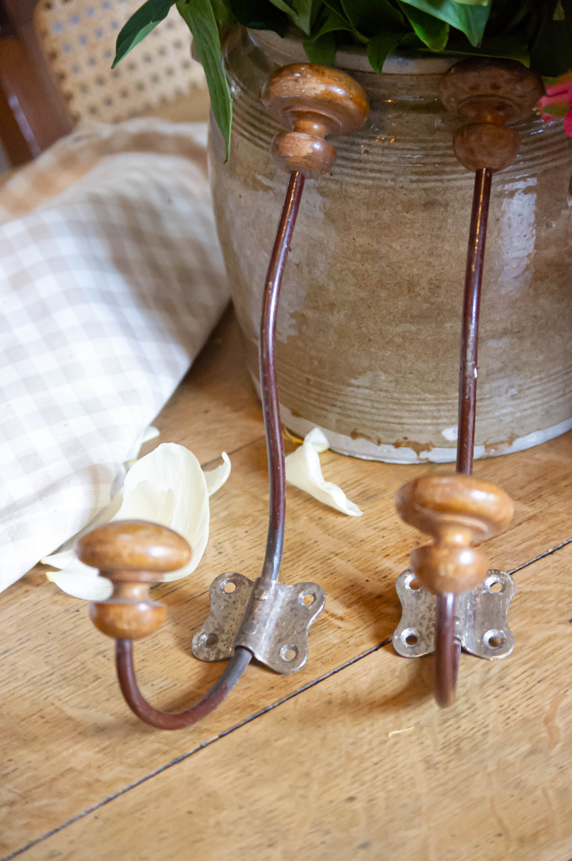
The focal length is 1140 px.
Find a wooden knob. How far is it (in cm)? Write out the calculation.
Pixel: (131, 573)
Endpoints: (121, 639), (139, 520)
Size in pixels = sqrt((139 - 121)^2 + (639 - 520)^2) = 120 px
Real size: about 3.3 cm
Distance = focal length * real size / size in pixels = 1140 * 3.3 / 120 = 31.4 cm
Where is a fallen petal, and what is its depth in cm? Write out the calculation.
Pixel: (156, 503)
Endpoints: (59, 587), (225, 453)
Size in pixels = sqrt((225 - 59)^2 + (587 - 453)^2) = 213 px
Real size: about 8.0 cm
Distance = focal length * real size / size in pixels = 1140 * 8.0 / 213 = 42.8 cm
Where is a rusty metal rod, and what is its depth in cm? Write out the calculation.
Pixel: (275, 485)
Endpoints: (180, 727), (301, 176)
Size in pixels = sqrt((301 - 180)^2 + (727 - 176)^2) = 564 px
Real size: about 18.9 cm
Distance = focal length * real size / size in pixels = 1140 * 18.9 / 564 = 38.2 cm
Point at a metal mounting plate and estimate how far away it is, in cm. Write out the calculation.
Pixel: (258, 620)
Endpoints: (196, 632), (317, 615)
Size in pixels = sqrt((317 - 196)^2 + (632 - 615)^2) = 122 px
Real size: about 4.2 cm
Distance = focal length * real size / size in pixels = 1140 * 4.2 / 122 = 39.2 cm
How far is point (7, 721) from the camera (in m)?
0.378
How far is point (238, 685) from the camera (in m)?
0.381
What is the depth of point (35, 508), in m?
0.431
